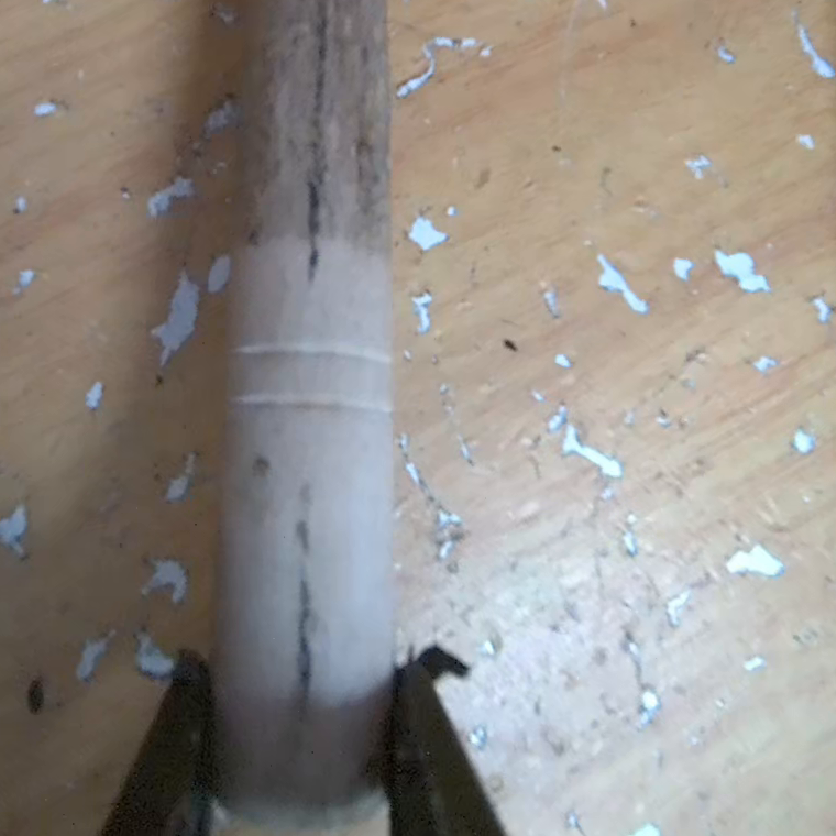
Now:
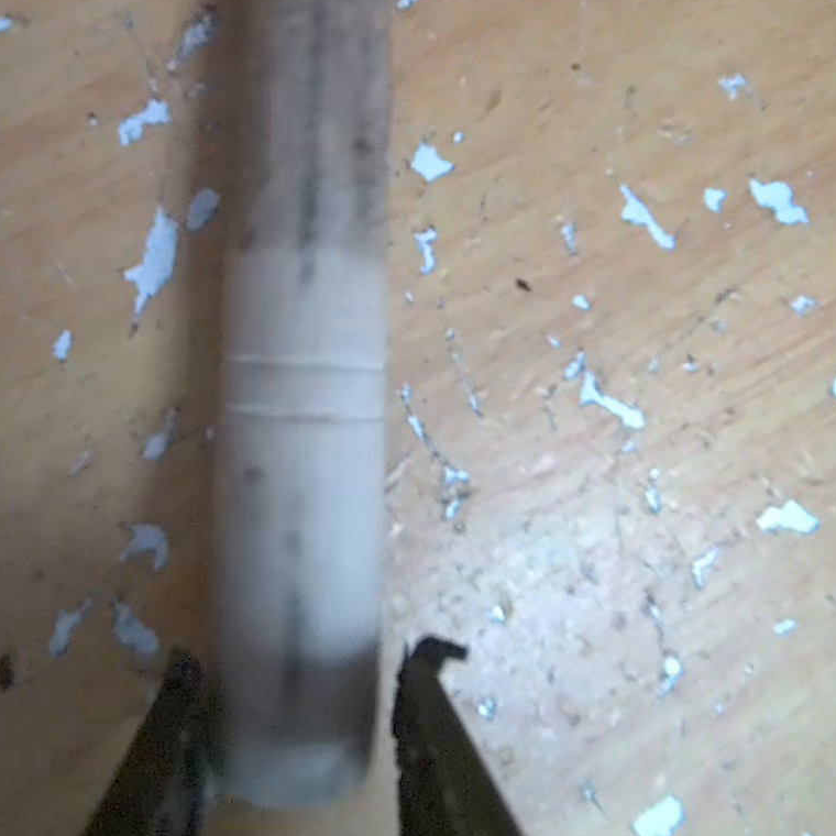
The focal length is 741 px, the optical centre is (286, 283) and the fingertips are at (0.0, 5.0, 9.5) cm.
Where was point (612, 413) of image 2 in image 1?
[592, 462]
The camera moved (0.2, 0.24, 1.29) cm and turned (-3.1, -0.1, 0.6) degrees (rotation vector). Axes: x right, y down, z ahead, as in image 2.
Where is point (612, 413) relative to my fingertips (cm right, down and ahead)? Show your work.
Same point in image 1: (592, 462)
Lens distortion: small
Without the rotation = (592, 462) rotated by (3.1, 0.1, -0.6) degrees = (592, 417)
Shift in x = 592 - 612 = -20 px
Pixels from centre = 592 - 286 = 306 px
Depth = (focal length · move right - pixels from centre · move ahead) / shift = (741 · 0.2 - 306 · 1.29) / (-20) = (148.2 - 394.74) / (-20) = -246.54 / (-20) = 12.3 cm
Right of the camera ≈ 5.4 cm
Down from the camera ≈ 2.0 cm
Offset = (right, down, depth) - fingertips = (5.4, 2.0, 12.3) - (0.0, 5.0, 9.5) = (5.4, -3.0, 2.8) cm
Between the fingers? no
